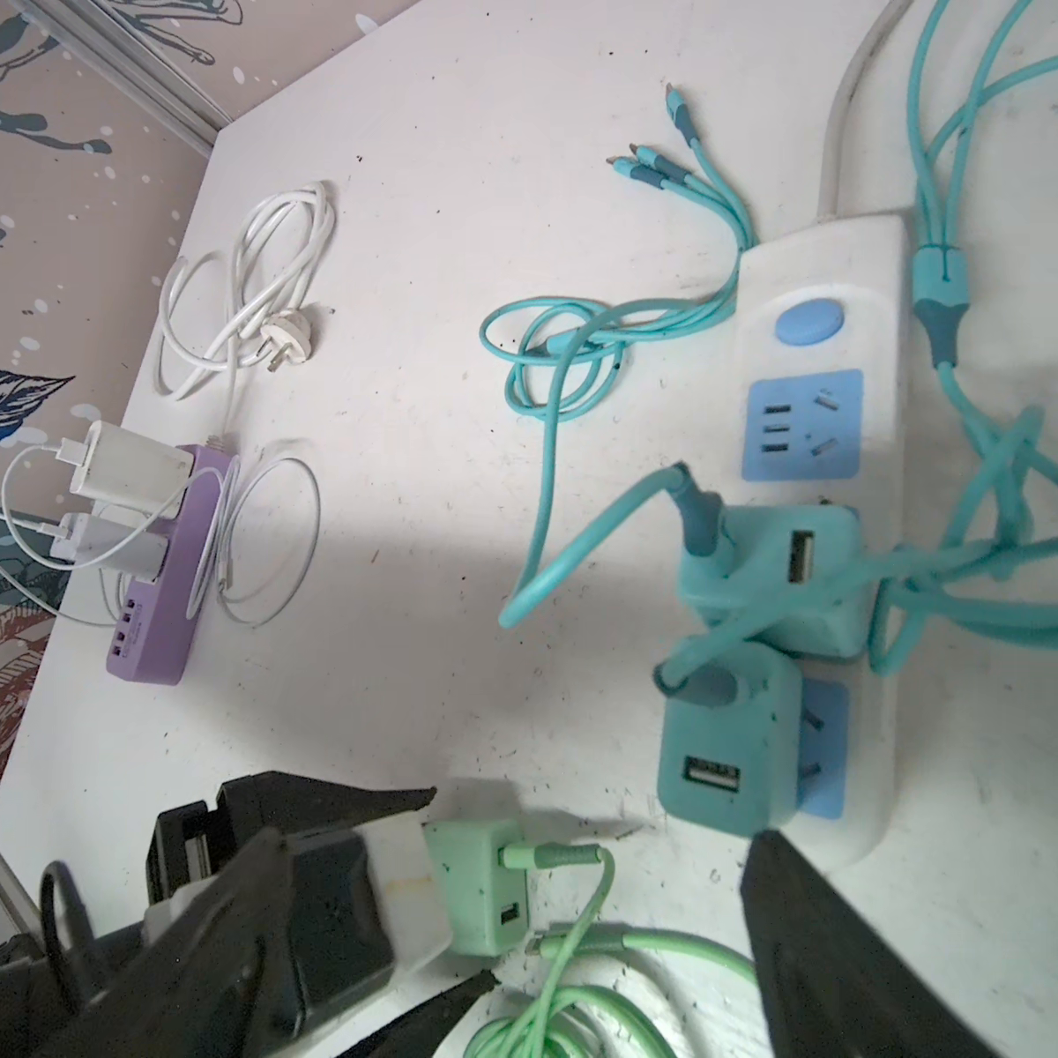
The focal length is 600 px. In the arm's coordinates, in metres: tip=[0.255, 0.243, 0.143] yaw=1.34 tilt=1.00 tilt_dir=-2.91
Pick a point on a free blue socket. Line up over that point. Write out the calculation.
Free blue socket: at (801, 425)
Going straight down, the gripper lands at: (740, 815)
Offset right in the picture ≈ 0.043 m
Offset up in the picture ≈ 0.109 m
Picture right, in the arm's axes = (cos(yaw), sin(yaw)) = (cos(1.34), sin(1.34)) = (0.229, 0.973)
Picture up, in the arm's axes = (-sin(yaw), cos(yaw)) = (-0.973, 0.229)
Move = offset right × picture right + offset up × picture up = 0.043 × (0.229, 0.973) + 0.109 × (-0.973, 0.229) = (-0.096, 0.067) m
Goal = tip + move = (0.255, 0.243) + (-0.096, 0.067) = (0.159, 0.310) m
Length of the move = √((-0.096)² + 0.067²) = 0.117 m
Lined up to begin with (within 0.02 m)? 0.117 ≥ 0.02, so no
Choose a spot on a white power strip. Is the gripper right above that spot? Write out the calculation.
White power strip: at (823, 266)
Going straight down, the gripper lands at: (740, 815)
Offset right in the picture ≈ 0.059 m
Offset up in the picture ≈ 0.159 m
Picture right, in the arm's axes = (cos(yaw), sin(yaw)) = (cos(1.34), sin(1.34)) = (0.229, 0.973)
Picture up, in the arm's axes = (-sin(yaw), cos(yaw)) = (-0.973, 0.229)
Move = offset right × picture right + offset up × picture up = 0.059 × (0.229, 0.973) + 0.159 × (-0.973, 0.229) = (-0.141, 0.094) m
Goal = tip + move = (0.255, 0.243) + (-0.141, 0.094) = (0.114, 0.337) m
Length of the move = √((-0.141)² + 0.094²) = 0.169 m
Lined up (within 0.02 m)? 0.169 ≥ 0.02, so no
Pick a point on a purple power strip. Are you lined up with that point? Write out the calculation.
Purple power strip: at (153, 588)
Going straight down, the gripper lands at: (740, 815)
Offset right in the picture ≈ -0.367 m
Offset up in the picture ≈ 0.125 m
Picture right, in the arm's axes = (cos(yaw), sin(yaw)) = (cos(1.34), sin(1.34)) = (0.229, 0.973)
Picture up, in the arm's axes = (-sin(yaw), cos(yaw)) = (-0.973, 0.229)
Move = offset right × picture right + offset up × picture up = -0.367 × (0.229, 0.973) + 0.125 × (-0.973, 0.229) = (-0.206, -0.328) m
Goal = tip + move = (0.255, 0.243) + (-0.206, -0.328) = (0.049, -0.085) m
Length of the move = √((-0.206)² + (-0.328)²) = 0.387 m
Lined up (within 0.02 m)? 0.387 ≥ 0.02, so no
